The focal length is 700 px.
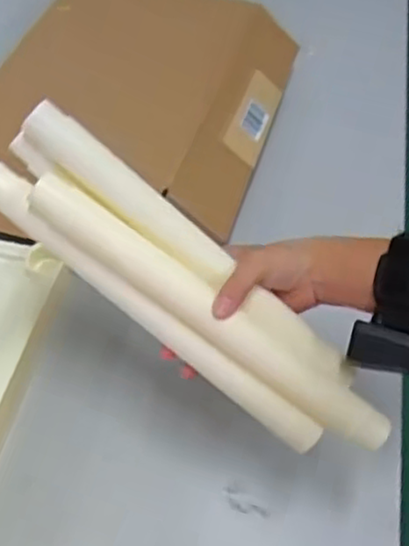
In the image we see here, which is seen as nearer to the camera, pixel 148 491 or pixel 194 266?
pixel 194 266

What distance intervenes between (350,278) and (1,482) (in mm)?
335

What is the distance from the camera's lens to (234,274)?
1.675 ft

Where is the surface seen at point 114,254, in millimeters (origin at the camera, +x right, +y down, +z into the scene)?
(-64, -14, 508)

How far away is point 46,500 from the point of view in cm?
60.5

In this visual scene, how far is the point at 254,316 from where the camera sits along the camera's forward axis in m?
0.522

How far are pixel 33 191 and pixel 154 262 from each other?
3.87 inches

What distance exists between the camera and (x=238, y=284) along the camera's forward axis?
19.85 inches

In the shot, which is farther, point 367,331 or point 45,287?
point 45,287

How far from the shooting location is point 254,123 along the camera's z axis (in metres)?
0.821

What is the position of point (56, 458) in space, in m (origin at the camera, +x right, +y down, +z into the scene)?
(-0.127, 0.160, 0.623)

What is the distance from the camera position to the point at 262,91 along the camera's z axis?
0.885 m

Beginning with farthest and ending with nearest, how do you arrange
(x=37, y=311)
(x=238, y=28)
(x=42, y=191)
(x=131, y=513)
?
(x=238, y=28), (x=37, y=311), (x=131, y=513), (x=42, y=191)

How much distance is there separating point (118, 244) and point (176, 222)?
0.145ft

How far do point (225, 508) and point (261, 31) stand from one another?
0.635 meters

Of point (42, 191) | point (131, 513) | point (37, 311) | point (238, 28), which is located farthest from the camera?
point (238, 28)

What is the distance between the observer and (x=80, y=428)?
2.086ft

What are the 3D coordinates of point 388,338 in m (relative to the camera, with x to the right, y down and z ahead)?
(0.134, 0.048, 0.513)

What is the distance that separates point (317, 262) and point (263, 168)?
0.686 m

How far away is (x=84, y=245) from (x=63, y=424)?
7.97 inches

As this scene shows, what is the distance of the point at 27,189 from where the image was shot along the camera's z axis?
0.511m

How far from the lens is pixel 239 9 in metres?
0.925

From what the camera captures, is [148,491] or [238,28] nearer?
[148,491]
